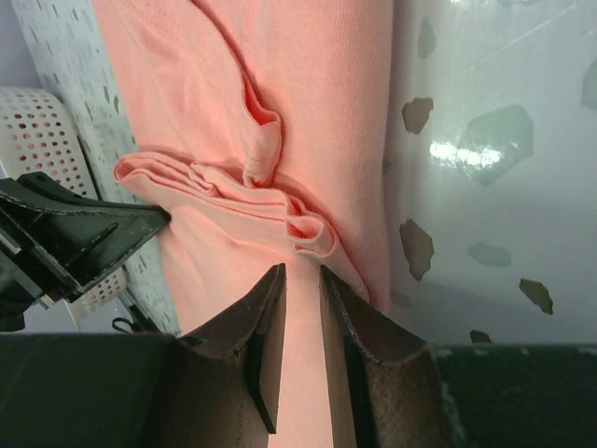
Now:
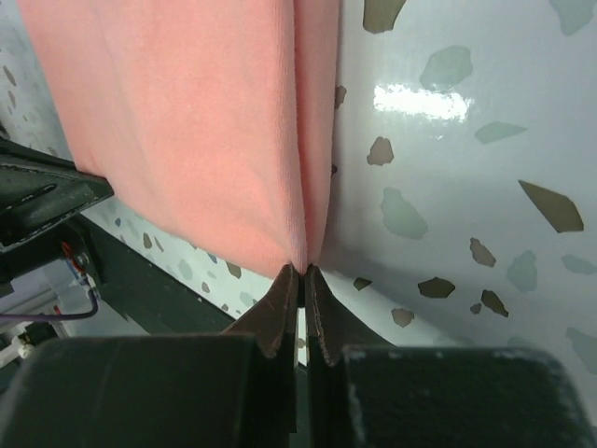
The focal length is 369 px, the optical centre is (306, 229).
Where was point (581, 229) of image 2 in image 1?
out of view
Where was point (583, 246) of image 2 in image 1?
out of view
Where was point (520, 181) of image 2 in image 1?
out of view
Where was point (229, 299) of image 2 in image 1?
out of view
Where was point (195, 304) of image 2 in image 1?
out of view
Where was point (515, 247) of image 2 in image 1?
out of view
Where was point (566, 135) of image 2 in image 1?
out of view
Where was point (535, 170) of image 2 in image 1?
out of view
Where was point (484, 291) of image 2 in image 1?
moved
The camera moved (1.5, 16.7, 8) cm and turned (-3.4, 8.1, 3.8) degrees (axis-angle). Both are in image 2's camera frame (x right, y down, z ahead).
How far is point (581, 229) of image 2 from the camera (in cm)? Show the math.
Same point in image 1: out of view, so can't triangulate
Depth ~ 9.1 cm
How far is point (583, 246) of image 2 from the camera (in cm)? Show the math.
Same point in image 1: out of view, so can't triangulate
Depth ~ 9.3 cm
